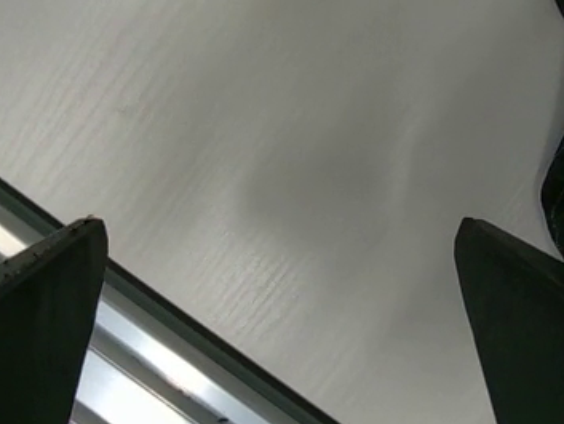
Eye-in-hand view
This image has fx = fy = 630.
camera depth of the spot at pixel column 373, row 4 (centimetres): 20.2
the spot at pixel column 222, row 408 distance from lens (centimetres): 23.8
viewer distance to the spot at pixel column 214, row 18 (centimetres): 20.7
